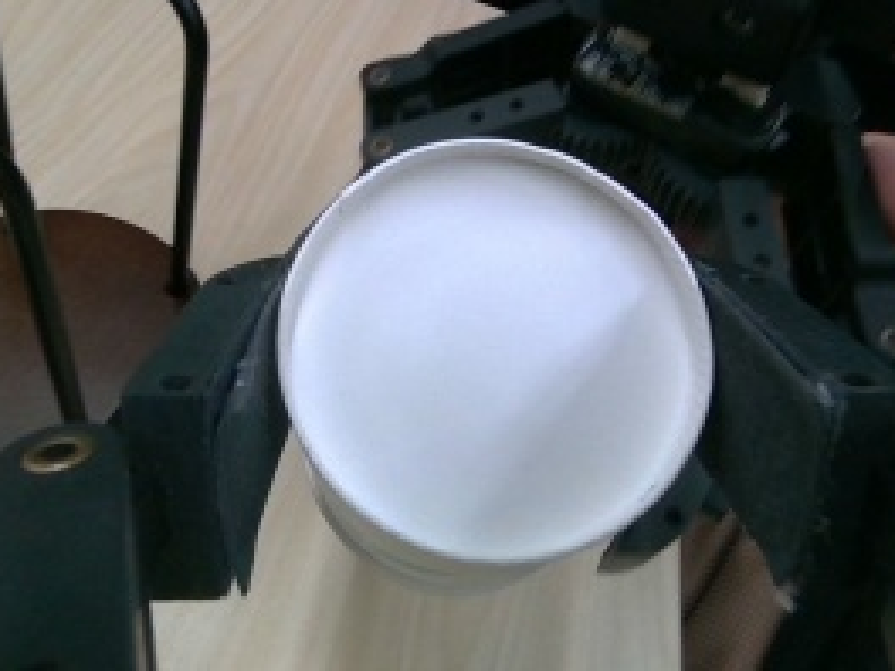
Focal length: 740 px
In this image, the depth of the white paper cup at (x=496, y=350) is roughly 8.5 centimetres.
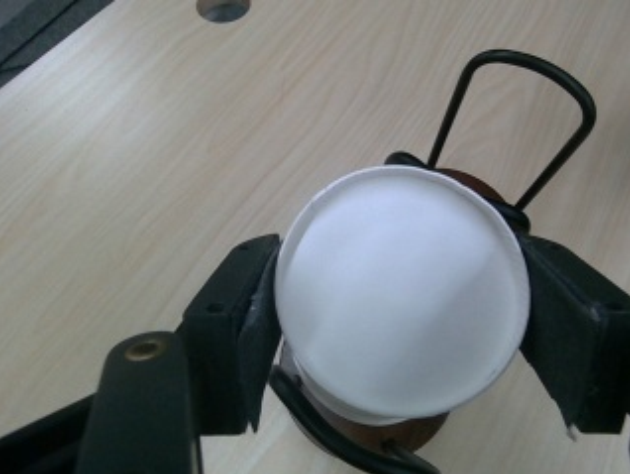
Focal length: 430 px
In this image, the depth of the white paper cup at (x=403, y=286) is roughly 8.6 centimetres.
